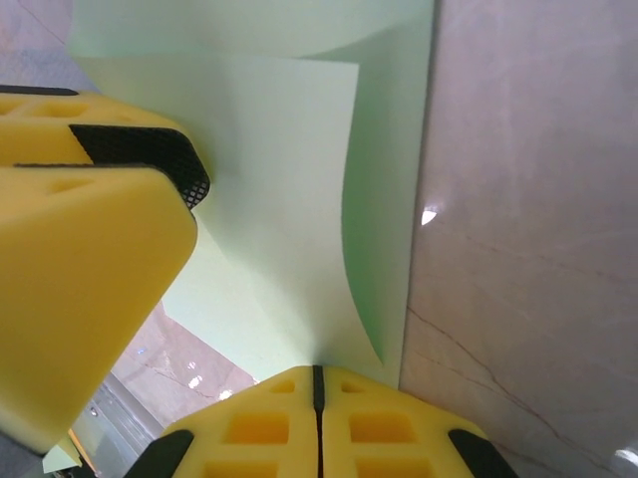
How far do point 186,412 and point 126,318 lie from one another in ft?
0.488

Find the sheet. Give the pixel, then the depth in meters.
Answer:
(280, 179), 0.068 meters

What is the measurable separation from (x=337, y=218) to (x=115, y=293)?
0.035 metres

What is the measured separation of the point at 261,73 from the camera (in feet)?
0.202

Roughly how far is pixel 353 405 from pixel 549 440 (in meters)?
0.031

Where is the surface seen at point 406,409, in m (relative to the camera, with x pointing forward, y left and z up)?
(0.069, -0.016, -0.030)

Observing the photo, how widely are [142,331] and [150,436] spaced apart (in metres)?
0.141

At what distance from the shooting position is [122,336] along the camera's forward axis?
5.9 cm

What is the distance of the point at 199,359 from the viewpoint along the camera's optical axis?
0.144 m

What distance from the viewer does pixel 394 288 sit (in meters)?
0.068

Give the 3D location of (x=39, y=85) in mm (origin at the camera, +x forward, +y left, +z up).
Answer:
(134, 95, 54)

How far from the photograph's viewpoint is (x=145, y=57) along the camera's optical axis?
78mm

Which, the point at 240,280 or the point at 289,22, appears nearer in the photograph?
the point at 289,22

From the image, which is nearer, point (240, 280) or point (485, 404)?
point (485, 404)

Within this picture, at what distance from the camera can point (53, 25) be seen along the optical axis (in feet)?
0.355

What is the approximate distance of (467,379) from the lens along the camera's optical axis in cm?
6.6

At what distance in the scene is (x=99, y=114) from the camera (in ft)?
0.263
